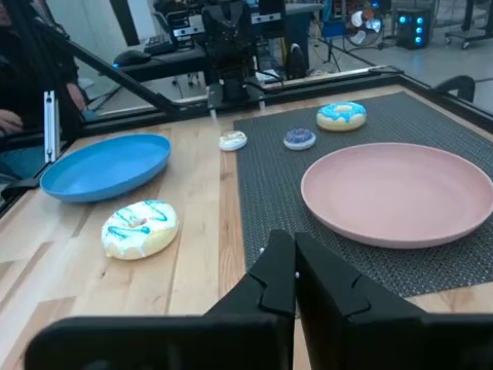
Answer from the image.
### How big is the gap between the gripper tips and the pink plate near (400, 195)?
30.7 centimeters

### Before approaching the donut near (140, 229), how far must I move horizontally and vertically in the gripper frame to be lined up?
left by 13.8 centimeters and down by 10.9 centimeters

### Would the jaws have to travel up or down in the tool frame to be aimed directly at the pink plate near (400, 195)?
down

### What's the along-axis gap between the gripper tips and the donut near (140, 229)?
21.5 centimeters

